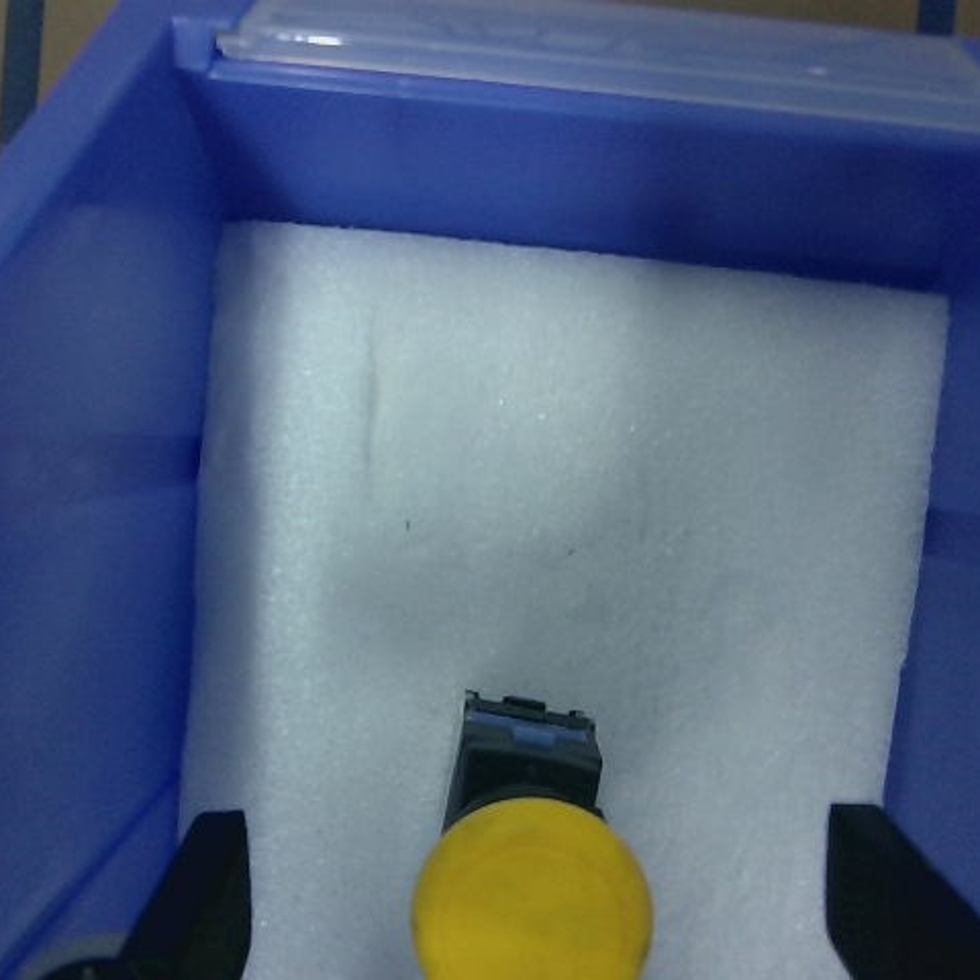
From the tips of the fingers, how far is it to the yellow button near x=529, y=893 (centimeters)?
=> 1.4 centimeters.
